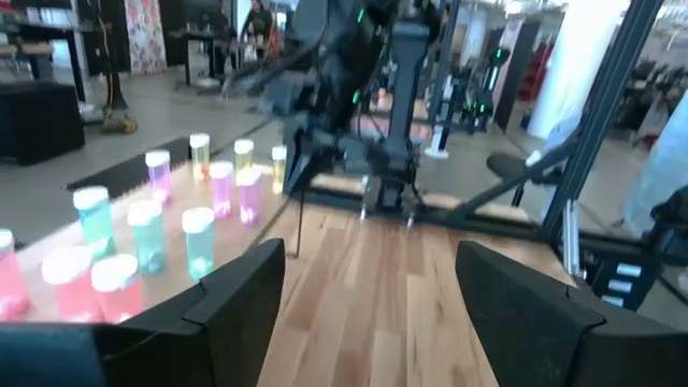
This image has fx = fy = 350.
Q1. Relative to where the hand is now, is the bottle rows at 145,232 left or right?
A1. left

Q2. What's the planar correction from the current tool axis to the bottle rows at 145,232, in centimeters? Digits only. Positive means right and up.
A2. (-18.7, -7.8)

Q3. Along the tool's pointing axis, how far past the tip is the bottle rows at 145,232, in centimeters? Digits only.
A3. 17.7

